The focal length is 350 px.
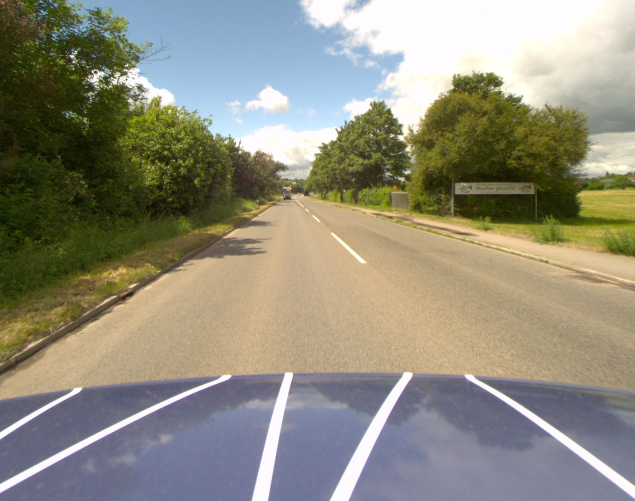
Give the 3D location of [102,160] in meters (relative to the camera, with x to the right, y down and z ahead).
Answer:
(-8.19, -3.37, 12.40)

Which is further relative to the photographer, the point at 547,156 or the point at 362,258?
the point at 547,156

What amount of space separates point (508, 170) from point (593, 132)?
5.83 meters

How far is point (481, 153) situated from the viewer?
66.8 feet

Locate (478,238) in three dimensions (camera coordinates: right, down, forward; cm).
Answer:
(610, -53, 1413)

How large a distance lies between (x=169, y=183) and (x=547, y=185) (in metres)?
20.9

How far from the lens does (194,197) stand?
17314 millimetres

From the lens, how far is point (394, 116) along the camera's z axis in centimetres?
4684

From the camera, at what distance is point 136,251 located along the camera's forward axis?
10286 mm

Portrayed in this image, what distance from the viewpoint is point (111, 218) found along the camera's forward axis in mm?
11847

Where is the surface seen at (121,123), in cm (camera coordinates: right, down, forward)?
(-727, -465, 1196)

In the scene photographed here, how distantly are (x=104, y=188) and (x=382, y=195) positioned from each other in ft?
96.9

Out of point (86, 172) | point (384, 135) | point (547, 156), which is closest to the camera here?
point (86, 172)

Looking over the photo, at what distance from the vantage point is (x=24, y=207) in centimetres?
838

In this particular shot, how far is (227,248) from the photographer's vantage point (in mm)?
11194

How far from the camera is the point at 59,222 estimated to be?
938cm

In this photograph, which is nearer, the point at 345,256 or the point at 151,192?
the point at 345,256

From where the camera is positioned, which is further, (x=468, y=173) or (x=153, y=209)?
(x=468, y=173)

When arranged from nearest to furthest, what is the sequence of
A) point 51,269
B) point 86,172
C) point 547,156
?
point 51,269 < point 86,172 < point 547,156

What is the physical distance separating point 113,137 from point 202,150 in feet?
15.6

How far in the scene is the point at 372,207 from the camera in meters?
37.5

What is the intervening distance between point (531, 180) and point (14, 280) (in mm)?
25047

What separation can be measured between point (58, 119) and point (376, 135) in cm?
3961
